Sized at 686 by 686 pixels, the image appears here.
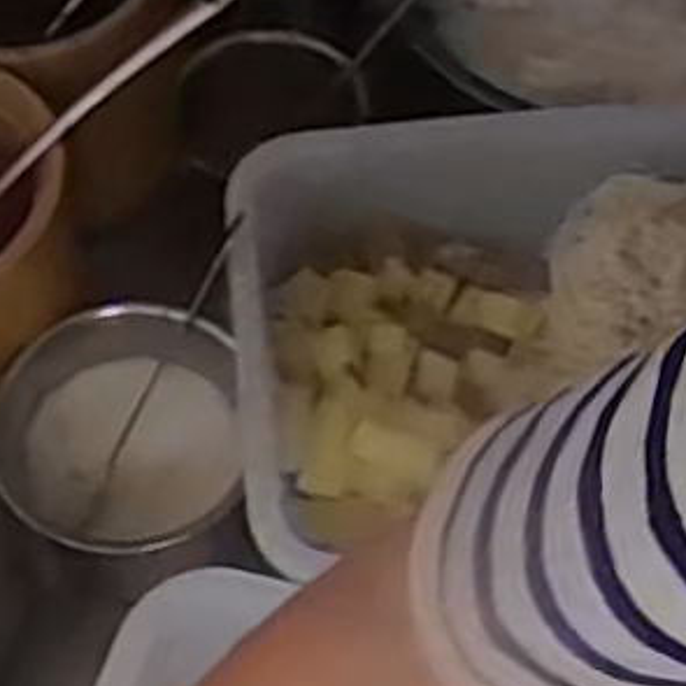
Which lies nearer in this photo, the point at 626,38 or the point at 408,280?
the point at 408,280

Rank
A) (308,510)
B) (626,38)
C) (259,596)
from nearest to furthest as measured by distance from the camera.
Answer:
(259,596) < (308,510) < (626,38)

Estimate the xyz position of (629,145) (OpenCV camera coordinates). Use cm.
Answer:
(16.4, -11.3, 76.8)

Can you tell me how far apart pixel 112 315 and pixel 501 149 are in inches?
9.28

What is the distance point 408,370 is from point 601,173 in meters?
0.170

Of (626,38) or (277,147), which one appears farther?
(626,38)

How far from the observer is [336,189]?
0.769 metres

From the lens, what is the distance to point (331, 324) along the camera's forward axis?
73.4cm

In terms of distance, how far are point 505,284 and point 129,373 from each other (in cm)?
22.9

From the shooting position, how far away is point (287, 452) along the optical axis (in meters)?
0.693

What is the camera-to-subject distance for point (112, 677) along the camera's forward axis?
0.593 meters

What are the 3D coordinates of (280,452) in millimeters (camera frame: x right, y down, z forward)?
(-33, 57, 695)

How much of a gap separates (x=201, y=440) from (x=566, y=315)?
21.5 cm

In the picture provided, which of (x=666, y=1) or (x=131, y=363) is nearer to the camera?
(x=131, y=363)

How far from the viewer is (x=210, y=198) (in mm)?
814

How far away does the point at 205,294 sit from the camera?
2.309ft

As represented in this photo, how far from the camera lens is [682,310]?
29.78 inches

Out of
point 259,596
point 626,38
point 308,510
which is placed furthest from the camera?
point 626,38

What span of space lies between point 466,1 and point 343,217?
217 mm

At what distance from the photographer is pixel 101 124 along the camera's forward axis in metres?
0.759

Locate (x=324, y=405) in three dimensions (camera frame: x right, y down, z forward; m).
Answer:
(-0.010, 0.032, 0.691)

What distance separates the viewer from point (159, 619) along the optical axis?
0.596m

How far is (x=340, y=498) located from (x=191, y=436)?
94 mm
